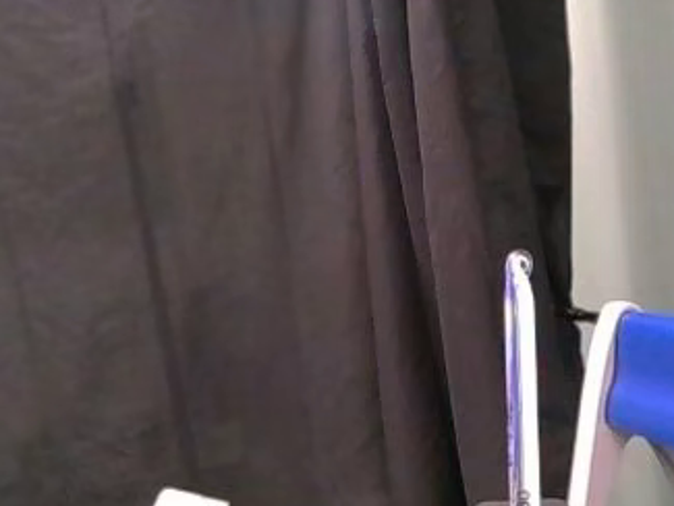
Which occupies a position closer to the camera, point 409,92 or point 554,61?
point 409,92

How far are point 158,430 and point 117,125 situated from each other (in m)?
0.423

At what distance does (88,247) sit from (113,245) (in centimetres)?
3.3

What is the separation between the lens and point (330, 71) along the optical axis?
1.140 m

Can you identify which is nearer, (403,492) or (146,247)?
(403,492)

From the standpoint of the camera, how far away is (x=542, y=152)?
1154 millimetres

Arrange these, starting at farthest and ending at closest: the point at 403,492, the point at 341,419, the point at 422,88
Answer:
the point at 341,419, the point at 403,492, the point at 422,88

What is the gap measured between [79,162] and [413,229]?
19.49 inches

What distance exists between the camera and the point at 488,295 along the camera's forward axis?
0.871m

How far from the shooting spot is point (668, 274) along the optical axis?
1111mm

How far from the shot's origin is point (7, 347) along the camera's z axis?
3.900 ft

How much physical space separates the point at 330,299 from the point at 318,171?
179 mm

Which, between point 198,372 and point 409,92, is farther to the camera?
point 198,372

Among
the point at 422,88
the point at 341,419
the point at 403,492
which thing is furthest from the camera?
the point at 341,419

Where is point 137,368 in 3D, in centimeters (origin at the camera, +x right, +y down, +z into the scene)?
(-26.6, 15.7, 118.1)

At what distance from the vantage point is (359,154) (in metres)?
1.040

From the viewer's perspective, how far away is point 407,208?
3.170ft

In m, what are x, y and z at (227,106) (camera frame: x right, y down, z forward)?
(-0.148, -0.204, 1.171)

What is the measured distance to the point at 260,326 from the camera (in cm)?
117.1

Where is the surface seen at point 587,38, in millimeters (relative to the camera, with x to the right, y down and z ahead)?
(399, -344, 1252)

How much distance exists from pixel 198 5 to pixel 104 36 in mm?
133

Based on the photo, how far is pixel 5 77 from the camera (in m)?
1.185

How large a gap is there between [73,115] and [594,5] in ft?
2.550
